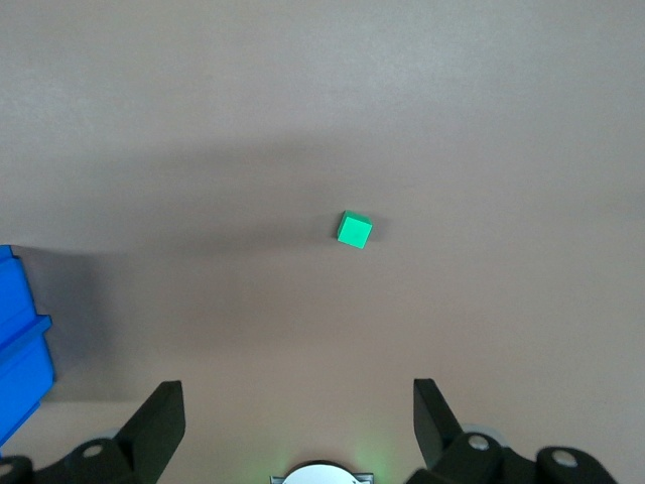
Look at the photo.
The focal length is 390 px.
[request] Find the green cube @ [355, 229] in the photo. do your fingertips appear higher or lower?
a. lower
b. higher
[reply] a.
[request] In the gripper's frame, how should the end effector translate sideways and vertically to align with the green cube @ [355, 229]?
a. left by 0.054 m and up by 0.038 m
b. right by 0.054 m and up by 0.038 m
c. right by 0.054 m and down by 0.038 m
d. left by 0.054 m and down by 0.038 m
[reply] b.
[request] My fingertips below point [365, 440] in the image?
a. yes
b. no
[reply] b.
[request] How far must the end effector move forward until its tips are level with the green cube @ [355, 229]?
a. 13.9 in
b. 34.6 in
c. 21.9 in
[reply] a.
